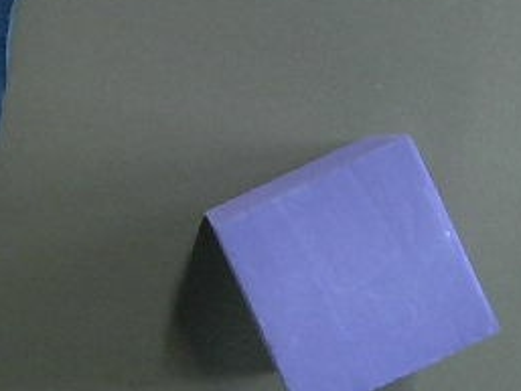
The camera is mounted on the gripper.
narrower than 9cm, the purple block? (yes/no)
Answer:
Yes
Along the viewing direction, how far away is the purple block? Reply in plain English.
Answer:
The camera depth at the purple block is 25.8cm.
